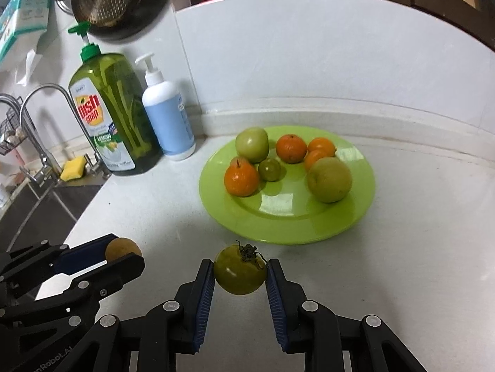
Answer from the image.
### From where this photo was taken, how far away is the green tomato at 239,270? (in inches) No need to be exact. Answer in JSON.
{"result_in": 4}

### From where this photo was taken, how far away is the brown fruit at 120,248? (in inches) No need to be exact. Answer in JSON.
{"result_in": 5}

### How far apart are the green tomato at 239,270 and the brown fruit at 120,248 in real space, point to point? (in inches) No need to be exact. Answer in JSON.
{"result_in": 3}

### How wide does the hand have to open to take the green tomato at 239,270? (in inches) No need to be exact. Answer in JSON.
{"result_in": 1}

